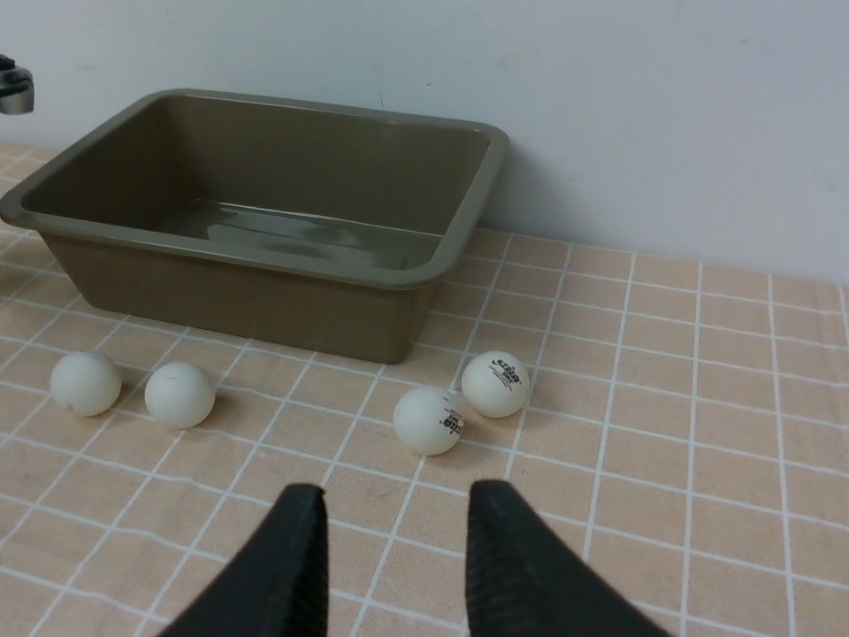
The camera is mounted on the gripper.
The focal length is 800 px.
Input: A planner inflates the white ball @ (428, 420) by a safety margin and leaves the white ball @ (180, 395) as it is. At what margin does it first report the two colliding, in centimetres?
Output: 11.1cm
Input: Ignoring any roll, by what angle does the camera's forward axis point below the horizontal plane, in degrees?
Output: 36°
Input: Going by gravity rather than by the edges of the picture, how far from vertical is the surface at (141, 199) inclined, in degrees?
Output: 9°
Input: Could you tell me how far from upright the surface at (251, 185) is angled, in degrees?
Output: 3°
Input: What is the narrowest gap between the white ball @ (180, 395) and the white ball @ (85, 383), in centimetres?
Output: 2.7cm
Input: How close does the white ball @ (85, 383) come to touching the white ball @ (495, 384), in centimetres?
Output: 21.0cm
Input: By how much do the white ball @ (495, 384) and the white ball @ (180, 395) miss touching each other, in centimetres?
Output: 14.9cm
